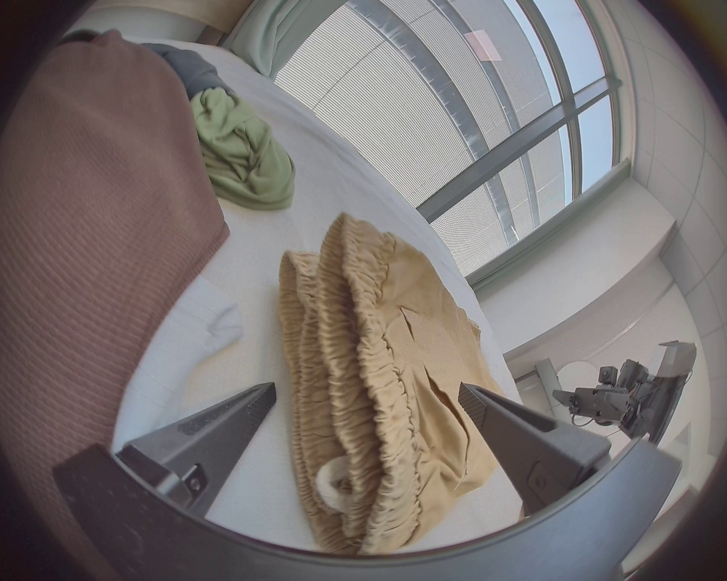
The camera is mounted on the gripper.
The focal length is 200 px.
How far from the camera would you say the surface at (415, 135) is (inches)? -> It's about 38.1in away.
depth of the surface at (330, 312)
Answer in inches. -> The surface at (330, 312) sits about 3.1in away.
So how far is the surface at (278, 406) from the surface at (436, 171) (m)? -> Close to 1.529m.
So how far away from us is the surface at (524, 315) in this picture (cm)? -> I'd estimate 157.0cm.
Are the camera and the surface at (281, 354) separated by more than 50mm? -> yes
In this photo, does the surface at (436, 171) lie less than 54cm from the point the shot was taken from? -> no
